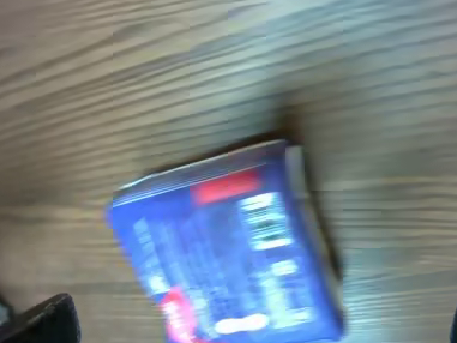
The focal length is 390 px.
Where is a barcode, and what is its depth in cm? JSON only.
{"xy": [262, 208], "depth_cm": 22.7}
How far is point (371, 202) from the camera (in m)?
0.27
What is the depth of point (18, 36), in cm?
27.2
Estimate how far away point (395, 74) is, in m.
0.24
